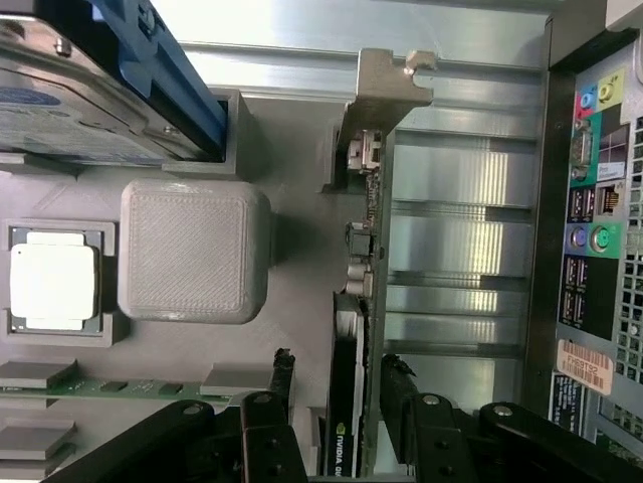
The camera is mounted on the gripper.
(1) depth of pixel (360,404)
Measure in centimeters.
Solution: 14cm.
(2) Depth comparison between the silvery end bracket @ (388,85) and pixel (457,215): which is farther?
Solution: Pixel (457,215).
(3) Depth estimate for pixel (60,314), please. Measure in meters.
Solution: 0.20m.
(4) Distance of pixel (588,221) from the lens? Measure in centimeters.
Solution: 19cm.
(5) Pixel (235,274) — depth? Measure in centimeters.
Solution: 8cm.
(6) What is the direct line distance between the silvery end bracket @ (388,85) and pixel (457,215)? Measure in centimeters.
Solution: 15cm.
